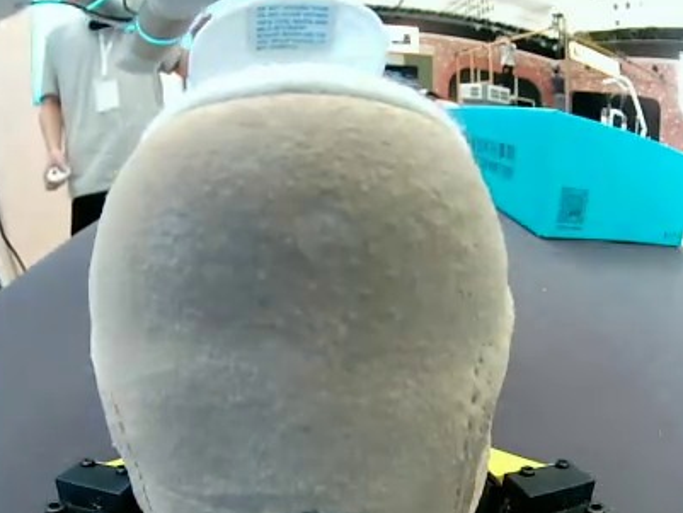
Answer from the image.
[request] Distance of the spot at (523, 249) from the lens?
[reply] 321 mm.
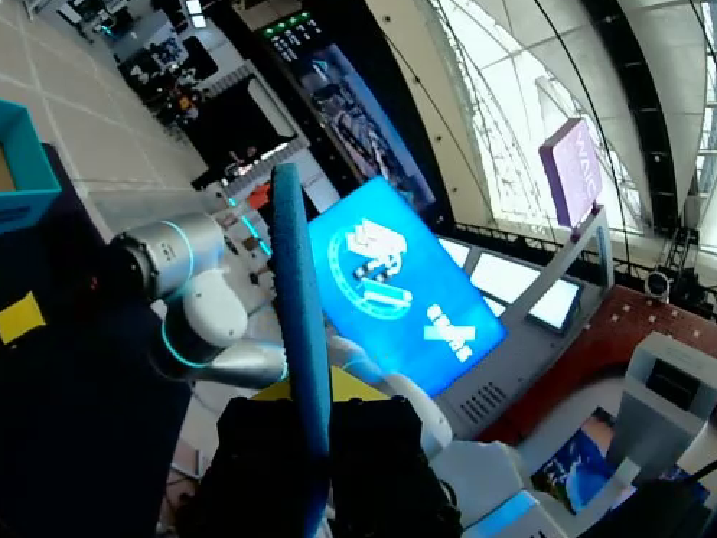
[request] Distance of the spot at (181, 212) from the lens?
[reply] 4003 mm.
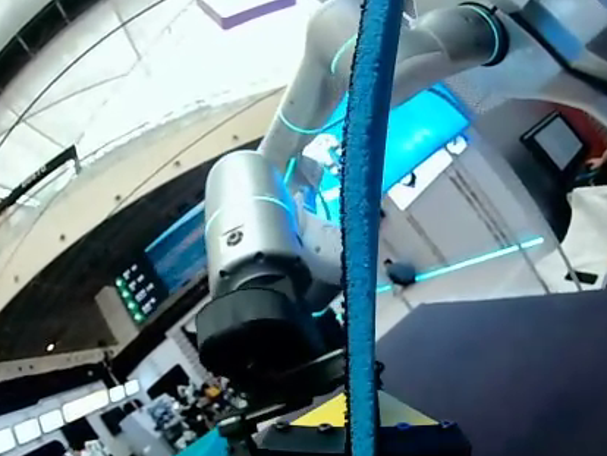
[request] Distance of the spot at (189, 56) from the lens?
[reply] 4808 mm.
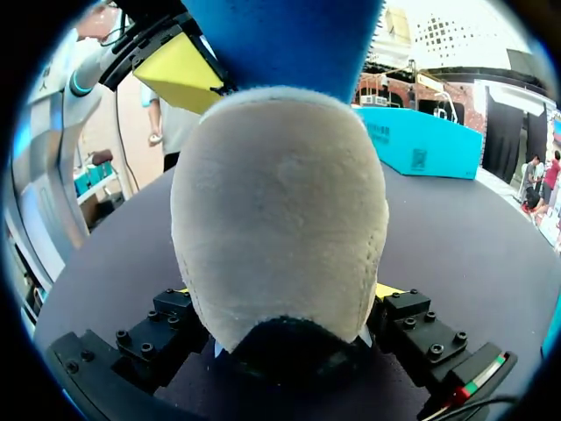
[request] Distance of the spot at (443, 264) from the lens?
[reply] 129 mm.
